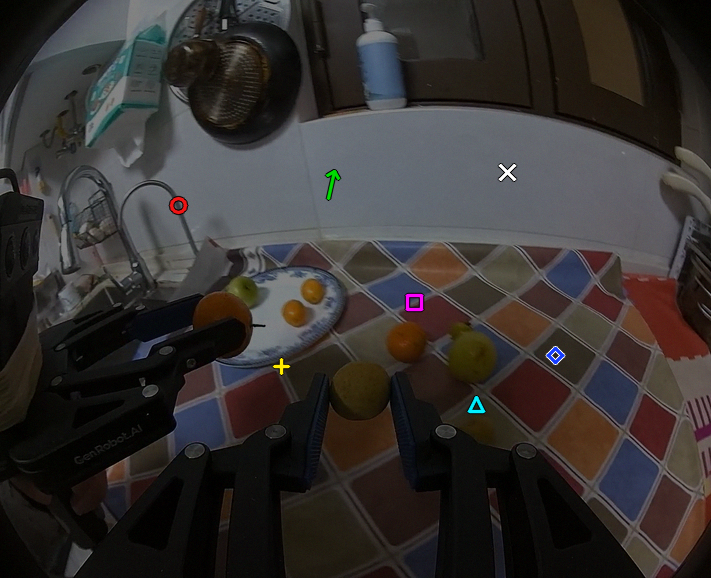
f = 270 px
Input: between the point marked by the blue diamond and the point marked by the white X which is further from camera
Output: the point marked by the white X
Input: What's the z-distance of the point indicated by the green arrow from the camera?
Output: 38.8 centimeters
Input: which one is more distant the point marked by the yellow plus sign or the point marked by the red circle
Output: the point marked by the red circle
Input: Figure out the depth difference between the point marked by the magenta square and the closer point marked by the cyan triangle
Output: 13.2 centimeters
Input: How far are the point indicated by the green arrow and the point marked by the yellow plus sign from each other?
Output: 29.4 centimeters
